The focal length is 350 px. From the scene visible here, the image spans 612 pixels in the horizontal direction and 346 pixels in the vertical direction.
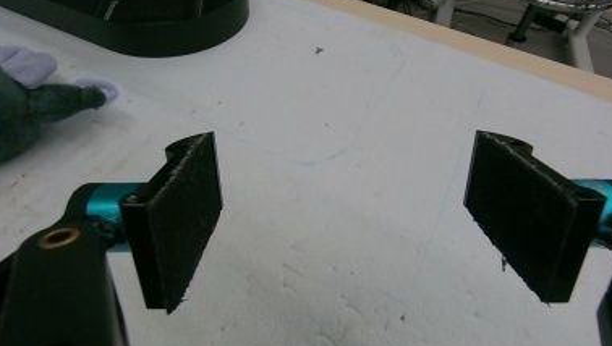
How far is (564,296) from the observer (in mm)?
80

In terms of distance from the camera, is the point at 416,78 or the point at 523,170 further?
the point at 416,78

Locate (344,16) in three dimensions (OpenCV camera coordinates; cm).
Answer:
(3.9, -15.7, 35.2)

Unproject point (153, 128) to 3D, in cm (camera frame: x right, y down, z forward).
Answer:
(-10.6, -3.1, 24.5)

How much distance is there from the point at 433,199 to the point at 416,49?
0.555 feet

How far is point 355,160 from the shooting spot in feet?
0.765

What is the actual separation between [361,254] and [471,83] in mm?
191

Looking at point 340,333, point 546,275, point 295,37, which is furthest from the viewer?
point 295,37

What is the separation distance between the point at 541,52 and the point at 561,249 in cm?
178.0

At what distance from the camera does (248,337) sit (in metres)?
0.163

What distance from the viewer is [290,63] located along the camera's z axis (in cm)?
29.9

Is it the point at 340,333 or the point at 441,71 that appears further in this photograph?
the point at 441,71

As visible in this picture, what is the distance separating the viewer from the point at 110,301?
0.179ft

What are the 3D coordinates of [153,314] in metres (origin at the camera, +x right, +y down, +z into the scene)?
(-0.073, 0.068, 0.168)

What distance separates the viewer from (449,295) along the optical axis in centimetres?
17.8

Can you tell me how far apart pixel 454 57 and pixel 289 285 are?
0.255 m

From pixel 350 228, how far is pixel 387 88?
0.136m

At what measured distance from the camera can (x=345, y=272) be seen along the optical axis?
0.185 m

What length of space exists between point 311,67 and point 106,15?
0.620 feet

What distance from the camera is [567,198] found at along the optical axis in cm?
7.3

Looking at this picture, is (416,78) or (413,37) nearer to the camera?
(416,78)

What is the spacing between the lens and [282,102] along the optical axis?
0.267 m

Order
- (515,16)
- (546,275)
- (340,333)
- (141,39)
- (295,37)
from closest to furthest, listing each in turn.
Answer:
1. (546,275)
2. (340,333)
3. (141,39)
4. (295,37)
5. (515,16)
